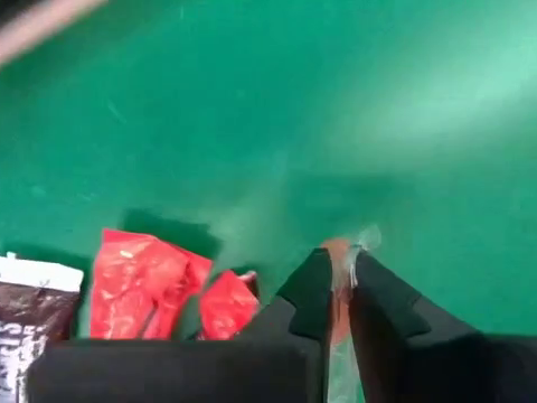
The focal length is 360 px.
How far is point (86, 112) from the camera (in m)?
0.122
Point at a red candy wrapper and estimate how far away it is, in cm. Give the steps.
Location: (150, 273)
Edge pixels: (94, 282), (190, 296)
Span in pixels = sqrt((190 - 94)^2 + (296 - 282)^2) = 97 px
Physical span ≈ 3.3 cm
Depth = focal length * physical span / span in pixels = 360 * 3.3 / 97 = 12.2 cm
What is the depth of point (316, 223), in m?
0.138
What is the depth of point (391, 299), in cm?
7.3
